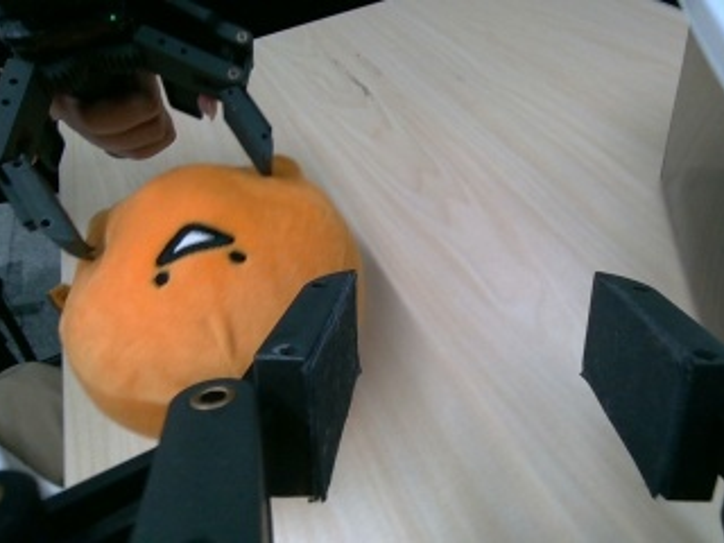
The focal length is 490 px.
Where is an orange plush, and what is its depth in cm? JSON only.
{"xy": [213, 243], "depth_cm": 17.8}
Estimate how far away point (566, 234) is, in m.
0.305
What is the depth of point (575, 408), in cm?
23.0
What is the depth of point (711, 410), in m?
0.075
